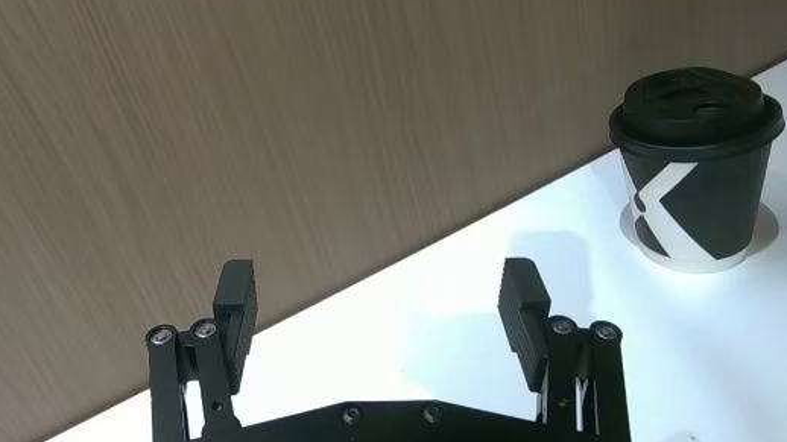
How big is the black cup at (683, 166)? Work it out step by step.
Physical size ~ 12.2 cm
Opposite edges: (657, 260), (712, 69)
Size in the image = sqrt((712 - 657)**2 + (260 - 69)**2) = 199 px
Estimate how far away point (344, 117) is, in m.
0.410
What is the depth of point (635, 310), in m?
0.357
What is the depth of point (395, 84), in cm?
41.9
